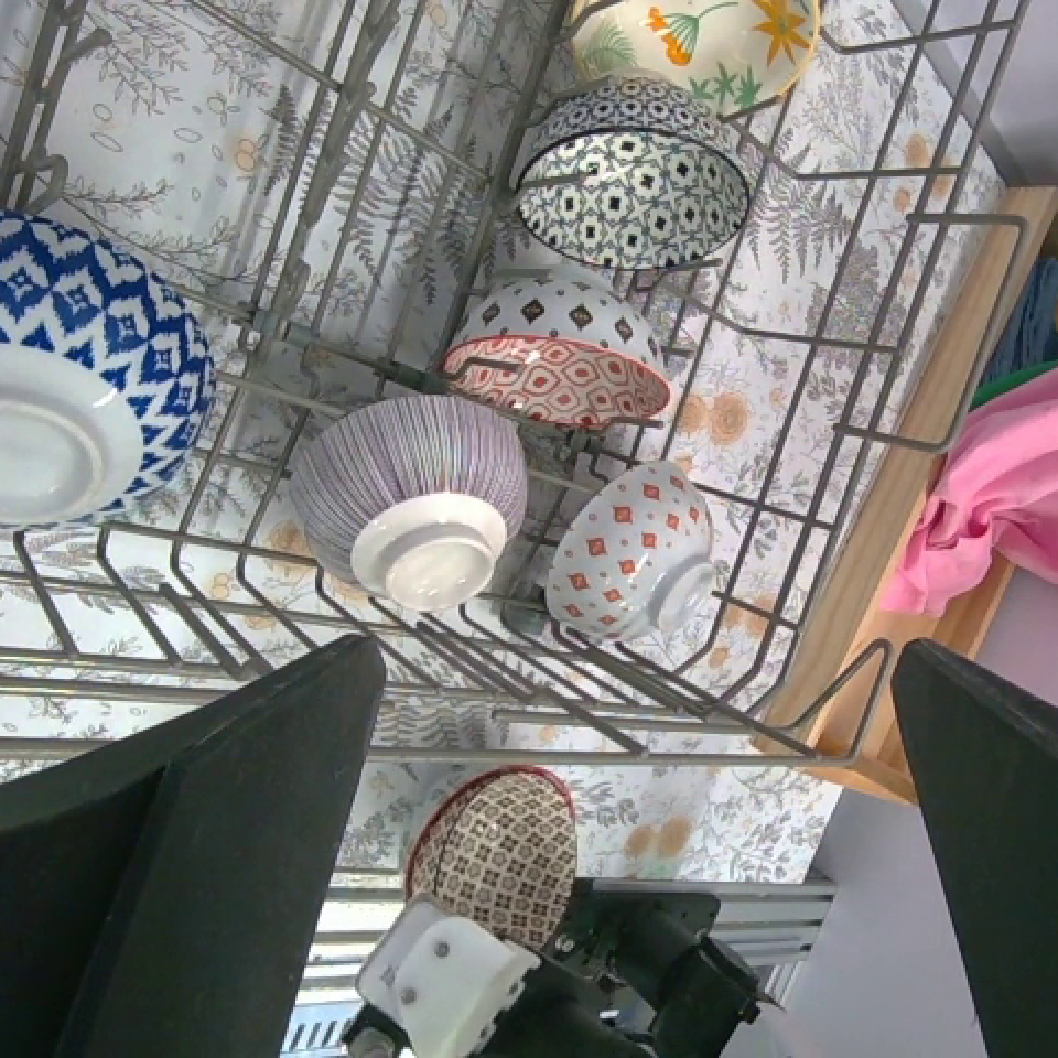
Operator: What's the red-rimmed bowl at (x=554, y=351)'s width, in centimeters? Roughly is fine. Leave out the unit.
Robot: 10
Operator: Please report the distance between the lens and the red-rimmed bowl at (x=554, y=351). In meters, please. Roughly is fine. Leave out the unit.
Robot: 0.40
